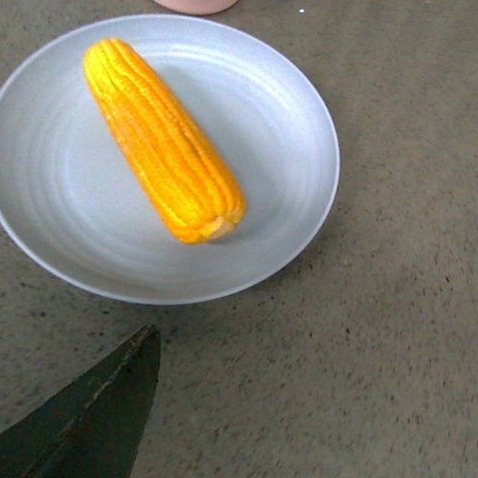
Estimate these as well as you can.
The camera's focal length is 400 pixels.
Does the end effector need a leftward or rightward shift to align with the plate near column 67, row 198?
left
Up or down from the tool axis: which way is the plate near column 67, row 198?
down
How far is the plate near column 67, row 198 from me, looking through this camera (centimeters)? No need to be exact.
25
